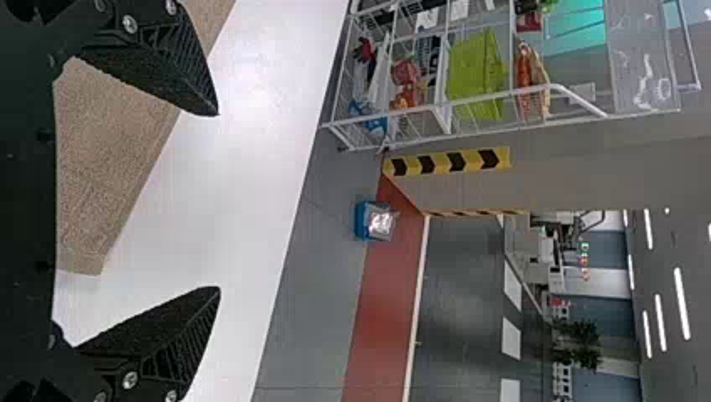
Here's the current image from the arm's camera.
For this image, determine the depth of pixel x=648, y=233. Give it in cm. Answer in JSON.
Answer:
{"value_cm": 886.9}
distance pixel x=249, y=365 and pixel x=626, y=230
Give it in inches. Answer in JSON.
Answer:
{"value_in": 554.8}
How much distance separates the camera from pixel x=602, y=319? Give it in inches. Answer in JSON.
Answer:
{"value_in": 467.9}
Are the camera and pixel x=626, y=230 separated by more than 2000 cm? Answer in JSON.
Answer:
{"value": false}
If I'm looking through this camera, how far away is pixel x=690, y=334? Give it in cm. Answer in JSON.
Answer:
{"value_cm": 625.7}
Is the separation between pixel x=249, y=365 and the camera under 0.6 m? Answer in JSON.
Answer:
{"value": true}
